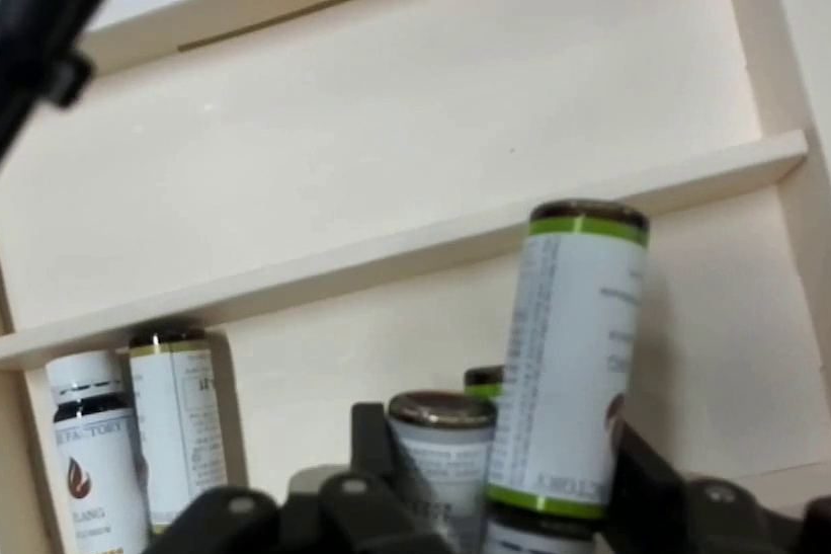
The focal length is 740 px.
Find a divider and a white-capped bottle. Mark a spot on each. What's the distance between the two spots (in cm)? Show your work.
Divider: pixel (401, 252), depth ≈ 21.5 cm
White-capped bottle: pixel (98, 497), depth ≈ 21.9 cm
Offset in the image plane ≈ 11.4 cm
Depth offset = 21.9 − 21.5 = 0.4 cm
Total distance = √(offset in the image plane² + depth offset²) = √(11.4² + 0.4²) = 11.4 cm
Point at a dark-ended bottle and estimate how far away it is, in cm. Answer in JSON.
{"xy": [177, 437], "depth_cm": 21.6}
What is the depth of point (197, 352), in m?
0.222
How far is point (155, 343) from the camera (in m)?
0.217
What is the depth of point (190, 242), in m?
0.238
